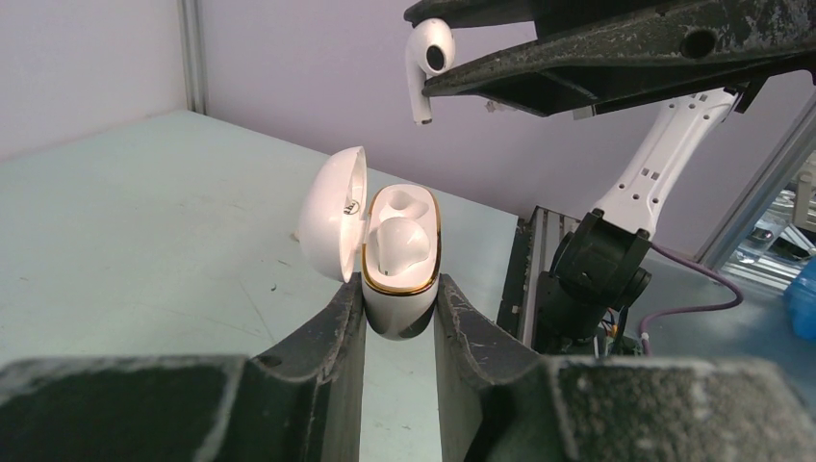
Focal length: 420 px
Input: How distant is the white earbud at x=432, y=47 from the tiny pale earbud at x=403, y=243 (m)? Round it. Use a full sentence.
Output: The estimated distance from the white earbud at x=432, y=47 to the tiny pale earbud at x=403, y=243 is 0.06 m.
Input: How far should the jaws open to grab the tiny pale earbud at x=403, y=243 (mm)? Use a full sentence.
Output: The breadth of the tiny pale earbud at x=403, y=243 is about 14 mm.
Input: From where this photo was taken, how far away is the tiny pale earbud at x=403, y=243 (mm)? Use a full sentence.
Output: In camera coordinates, the tiny pale earbud at x=403, y=243 has a depth of 111 mm.
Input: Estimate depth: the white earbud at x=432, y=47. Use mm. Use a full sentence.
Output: The z-distance from the camera to the white earbud at x=432, y=47 is 117 mm.
